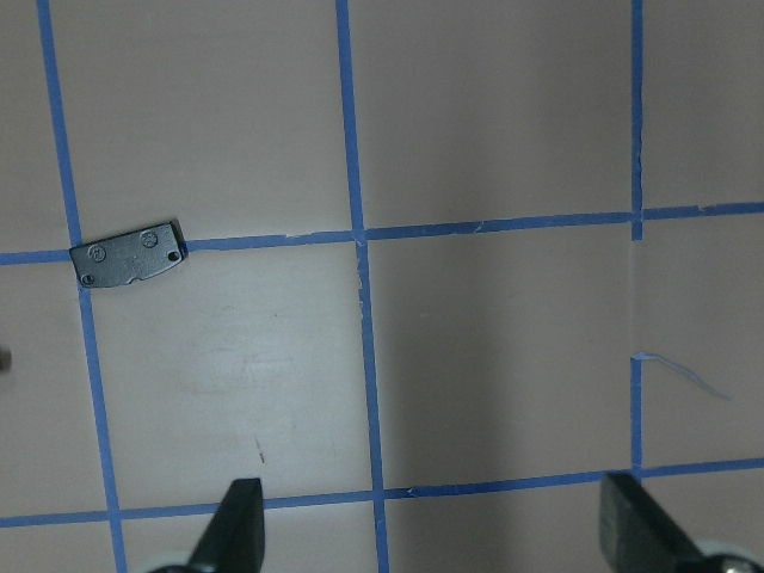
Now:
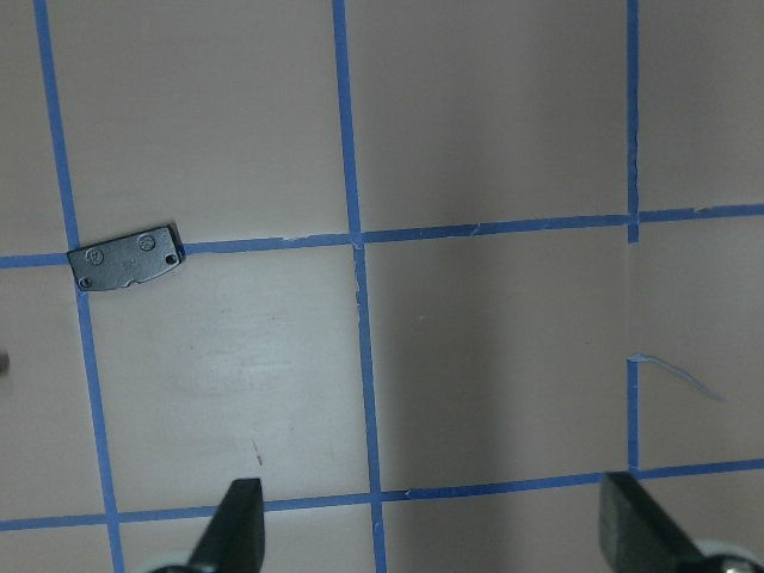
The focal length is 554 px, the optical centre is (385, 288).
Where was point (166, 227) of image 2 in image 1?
[169, 224]
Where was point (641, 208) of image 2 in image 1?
[645, 205]
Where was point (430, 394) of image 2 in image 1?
[432, 392]
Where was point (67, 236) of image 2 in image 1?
[69, 233]
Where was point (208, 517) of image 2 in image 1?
[209, 515]
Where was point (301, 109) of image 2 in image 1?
[304, 105]
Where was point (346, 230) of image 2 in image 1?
[349, 228]
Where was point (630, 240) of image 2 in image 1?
[634, 238]
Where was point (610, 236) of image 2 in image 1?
[614, 234]
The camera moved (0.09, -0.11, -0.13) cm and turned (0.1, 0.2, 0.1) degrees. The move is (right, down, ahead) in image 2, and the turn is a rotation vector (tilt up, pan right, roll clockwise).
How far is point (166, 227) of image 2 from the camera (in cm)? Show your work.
In image 1: (169, 224)
Lens distortion: small
With the camera's turn undone = (169, 224) rotated by (-0.1, -0.2, -0.1) degrees = (167, 225)
Disparity in y = 225 − 227 = -2 px, too small to triangulate
Depth ≈ 46.3 cm
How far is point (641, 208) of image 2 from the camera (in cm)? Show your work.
In image 1: (645, 205)
Lens distortion: small
With the camera's turn undone = (645, 205) rotated by (-0.1, -0.2, -0.1) degrees = (642, 206)
Disparity in y = 206 − 208 = -2 px, too small to triangulate
Depth ≈ 48.4 cm
